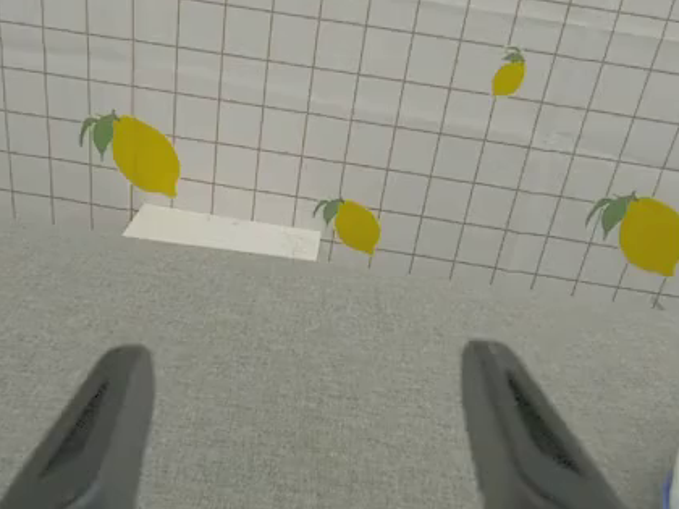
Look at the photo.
Operator: What distance separates the lemon-print grid at (249, 2) from the camera? Answer in metres. Digits only.
Robot: 0.823
Operator: What's the distance from my viewpoint to the spot at (623, 201)? Answer in metres. Digits only.
Robot: 0.898
Operator: What's the depth to the spot at (262, 416)? Answer in metres. Digits only.
Robot: 0.284
Operator: How far from the spot at (650, 412) is the lemon-print grid at (249, 2)? Answer in metres. Digits only.
Robot: 0.633
Operator: From the camera's point of view, is the spot at (165, 480) or the spot at (403, 100) farther away?
Robot: spot at (403, 100)
Operator: Which one is more distant from the lens: the spot at (650, 412) or the spot at (312, 94)?
Robot: spot at (312, 94)
Operator: How far is the spot at (608, 105) from me, looking through this camera? Answer in metres. Digits only.
Robot: 0.855
Operator: What is the distance between the spot at (165, 480) and the spot at (608, 105), measured point to point? Answer in metres. Digits only.
Robot: 0.728
